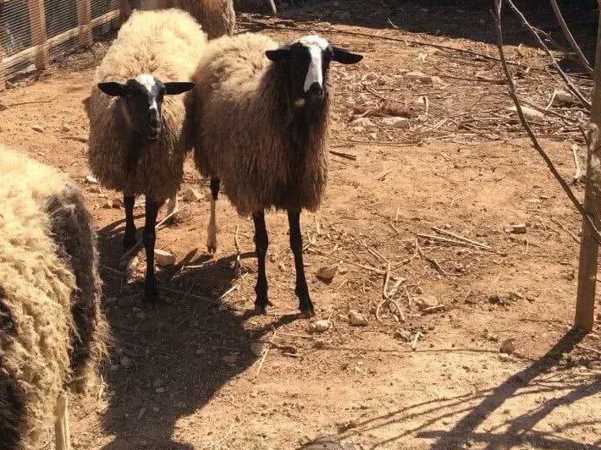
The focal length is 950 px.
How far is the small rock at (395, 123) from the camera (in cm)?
948.4
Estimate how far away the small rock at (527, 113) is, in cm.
939.8
